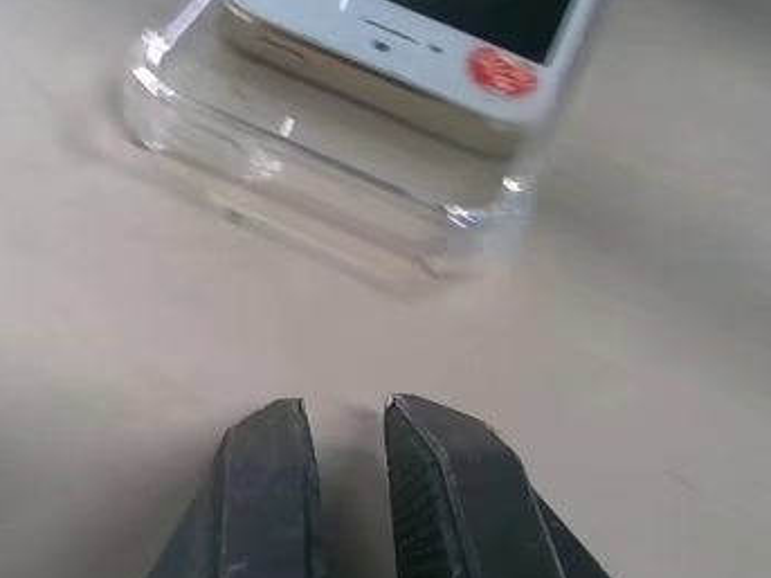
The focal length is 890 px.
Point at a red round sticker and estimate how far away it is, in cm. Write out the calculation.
Location: (495, 70)
Endpoints: (469, 58), (533, 90)
Size in pixels = sqrt((533 - 469)**2 + (90 - 58)**2) = 72 px
Physical size ~ 1.0 cm
Depth = focal length * physical size / size in pixels = 890 * 1.0 / 72 = 12.4 cm
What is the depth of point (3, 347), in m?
0.118
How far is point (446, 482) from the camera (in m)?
0.079
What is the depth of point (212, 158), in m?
0.121
